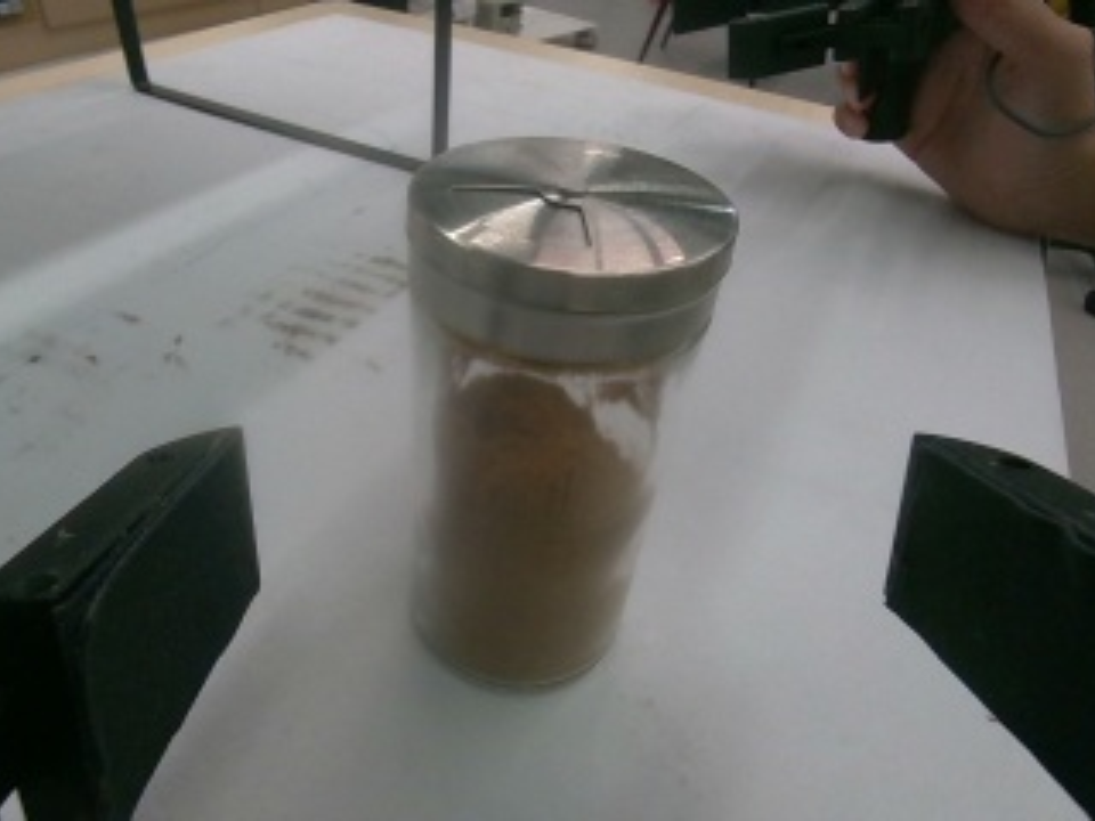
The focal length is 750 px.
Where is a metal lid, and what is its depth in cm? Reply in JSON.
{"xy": [559, 227], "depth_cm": 10.1}
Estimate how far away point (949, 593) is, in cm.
8.5
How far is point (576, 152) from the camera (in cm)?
12.1
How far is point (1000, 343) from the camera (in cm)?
28.3
